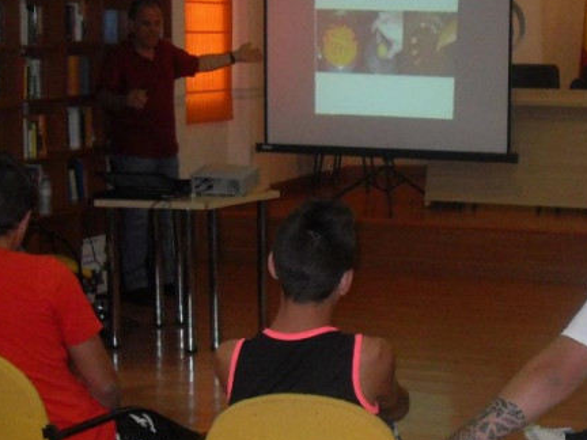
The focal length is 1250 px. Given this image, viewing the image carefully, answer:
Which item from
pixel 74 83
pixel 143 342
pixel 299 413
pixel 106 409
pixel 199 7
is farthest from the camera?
pixel 199 7

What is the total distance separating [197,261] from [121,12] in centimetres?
167

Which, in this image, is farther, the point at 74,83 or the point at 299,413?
the point at 74,83

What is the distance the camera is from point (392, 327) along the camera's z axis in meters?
6.66

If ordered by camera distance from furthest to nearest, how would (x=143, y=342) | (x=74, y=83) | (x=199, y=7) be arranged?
(x=199, y=7), (x=74, y=83), (x=143, y=342)

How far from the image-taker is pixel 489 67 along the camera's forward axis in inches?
322

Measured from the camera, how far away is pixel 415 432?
191 inches

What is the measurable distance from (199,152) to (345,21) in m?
1.69

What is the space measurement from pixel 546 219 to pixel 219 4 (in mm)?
3119

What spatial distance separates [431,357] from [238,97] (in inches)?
177

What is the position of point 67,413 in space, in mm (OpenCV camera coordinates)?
(-560, 481, 3143)

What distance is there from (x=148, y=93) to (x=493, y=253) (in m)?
2.46

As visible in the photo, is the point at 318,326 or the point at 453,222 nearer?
the point at 318,326

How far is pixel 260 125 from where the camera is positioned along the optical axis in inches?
402

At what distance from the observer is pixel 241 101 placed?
10.1 meters

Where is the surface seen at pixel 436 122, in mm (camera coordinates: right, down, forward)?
(958, -649, 8365)

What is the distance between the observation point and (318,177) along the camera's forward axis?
10472 millimetres

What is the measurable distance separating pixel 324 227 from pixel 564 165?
6028mm

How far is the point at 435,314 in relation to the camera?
7.01m

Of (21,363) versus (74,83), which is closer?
(21,363)

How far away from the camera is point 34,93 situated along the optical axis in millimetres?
7581

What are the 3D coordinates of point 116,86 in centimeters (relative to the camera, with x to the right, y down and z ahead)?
(-102, -77, 741)

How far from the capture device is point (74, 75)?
7.80 metres
